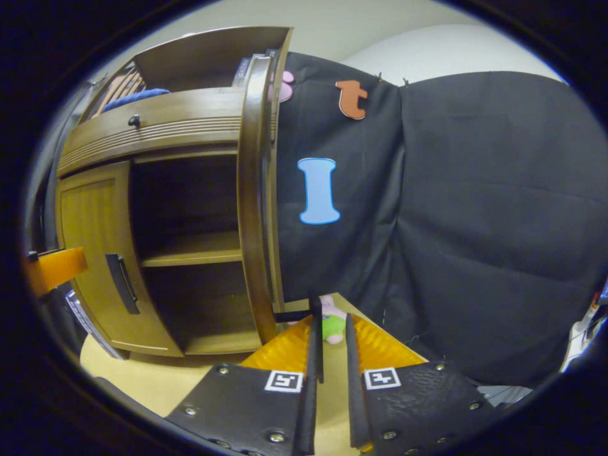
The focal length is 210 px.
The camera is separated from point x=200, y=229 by 594 mm.
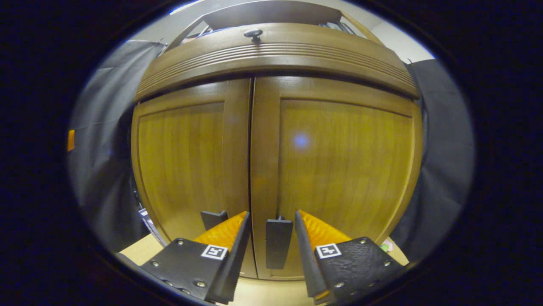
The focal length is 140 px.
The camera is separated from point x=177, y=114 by 153 mm.
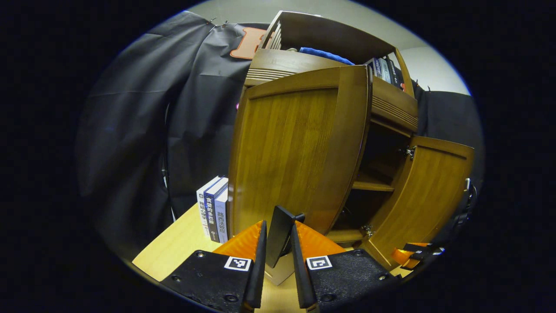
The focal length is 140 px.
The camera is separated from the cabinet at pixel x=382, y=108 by 281 mm.
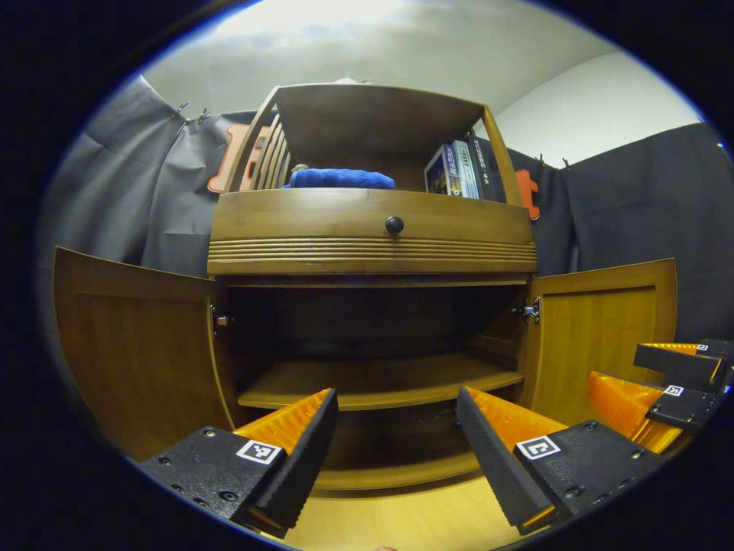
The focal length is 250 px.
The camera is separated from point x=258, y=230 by 327 mm.
